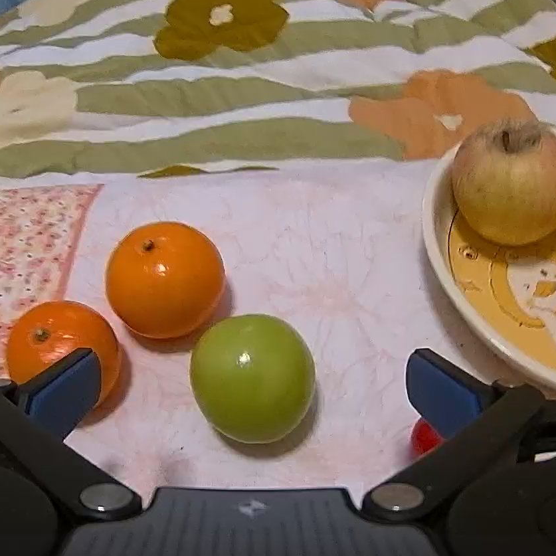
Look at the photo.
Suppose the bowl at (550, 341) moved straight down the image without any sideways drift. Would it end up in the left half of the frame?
No
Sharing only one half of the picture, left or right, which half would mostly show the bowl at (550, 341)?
Right
